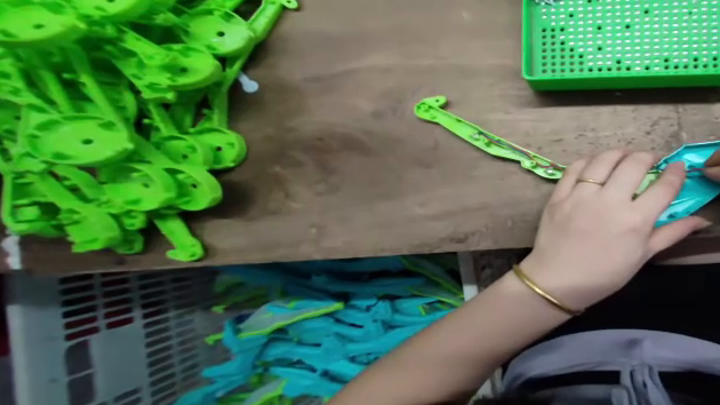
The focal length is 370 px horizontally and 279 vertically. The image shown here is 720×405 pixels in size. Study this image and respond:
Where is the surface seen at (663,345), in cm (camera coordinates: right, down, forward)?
(22.2, 15.7, 23.1)

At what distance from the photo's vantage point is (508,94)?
0.27 meters

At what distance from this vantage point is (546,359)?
1.023ft

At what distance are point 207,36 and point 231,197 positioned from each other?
0.542ft

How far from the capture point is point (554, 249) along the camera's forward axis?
0.658ft

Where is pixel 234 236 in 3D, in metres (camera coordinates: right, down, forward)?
(-0.091, 0.036, 0.399)

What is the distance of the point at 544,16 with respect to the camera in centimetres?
24.2

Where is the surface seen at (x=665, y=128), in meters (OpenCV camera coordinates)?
(0.205, -0.073, 0.206)

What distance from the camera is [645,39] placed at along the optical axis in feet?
0.67

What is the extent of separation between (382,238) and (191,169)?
0.478 feet

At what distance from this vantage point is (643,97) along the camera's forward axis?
213 mm

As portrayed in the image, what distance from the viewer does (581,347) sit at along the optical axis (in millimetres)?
282

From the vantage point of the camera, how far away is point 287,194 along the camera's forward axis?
37.1cm

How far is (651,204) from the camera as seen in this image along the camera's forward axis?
16.6 centimetres

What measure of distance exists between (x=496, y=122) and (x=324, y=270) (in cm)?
76.2

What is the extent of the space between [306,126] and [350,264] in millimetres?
626

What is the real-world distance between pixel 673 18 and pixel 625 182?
173 millimetres

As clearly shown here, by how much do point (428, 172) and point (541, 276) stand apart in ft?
0.48
